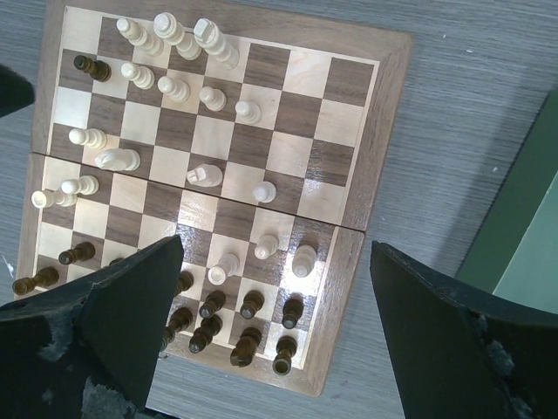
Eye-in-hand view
Q1. Suppose the dark pawn at 98,69 is slid to the right in the camera's view while the gripper stays still. Relative to the gripper, is the dark pawn at 98,69 moving toward it or away from it?
(A) away from it
(B) toward it
A1. B

Q2. Does the dark pawn at 98,69 appear somewhere other than left of the photo's centre?
(A) no
(B) yes
A2. A

